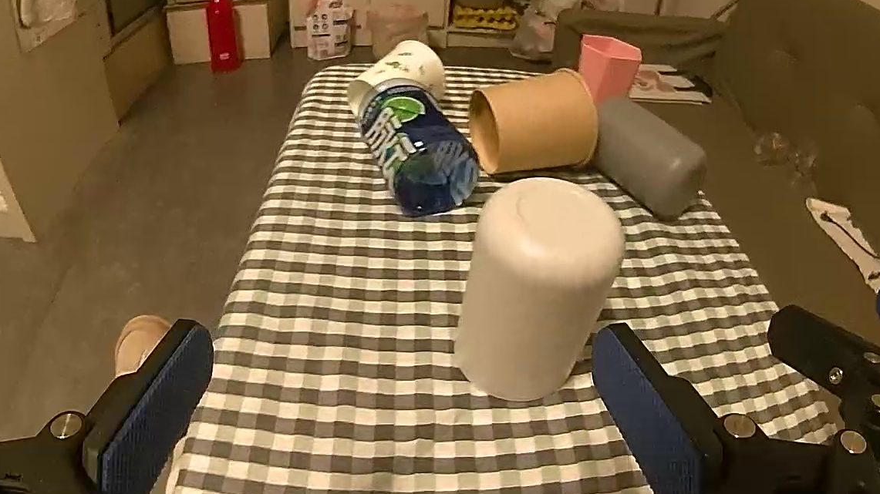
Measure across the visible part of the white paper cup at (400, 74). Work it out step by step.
True size ≈ 9.5 cm
Edge pixels: (349, 85), (442, 66)
Apparent size = √((442 - 349)² + (85 - 66)²) = 95 px
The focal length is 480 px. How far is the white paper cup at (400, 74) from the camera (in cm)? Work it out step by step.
Depth = focal length × true size / apparent size = 480 × 9.5 / 95 = 48.0 cm
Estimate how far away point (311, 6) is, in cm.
188.8
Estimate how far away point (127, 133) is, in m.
1.436
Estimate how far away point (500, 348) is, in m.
0.212
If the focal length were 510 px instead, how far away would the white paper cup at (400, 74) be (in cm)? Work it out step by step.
Depth = focal length × true size / apparent size = 510 × 9.5 / 95 = 51.0 cm
